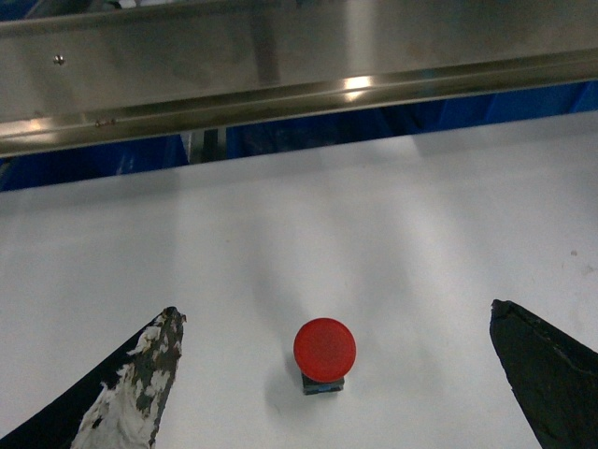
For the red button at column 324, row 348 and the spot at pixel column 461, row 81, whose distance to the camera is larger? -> the spot at pixel column 461, row 81
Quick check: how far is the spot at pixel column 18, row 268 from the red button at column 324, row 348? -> about 31.0 centimetres
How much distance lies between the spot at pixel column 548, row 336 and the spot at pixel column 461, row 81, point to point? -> about 31.2 centimetres
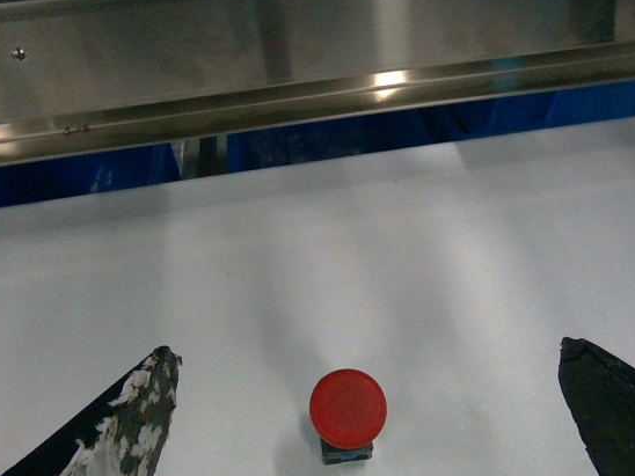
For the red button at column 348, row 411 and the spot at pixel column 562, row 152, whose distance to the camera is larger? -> the spot at pixel column 562, row 152
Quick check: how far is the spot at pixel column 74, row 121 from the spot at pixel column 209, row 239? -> about 12.6 centimetres
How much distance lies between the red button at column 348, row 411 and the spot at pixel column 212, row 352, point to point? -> about 13.4 centimetres
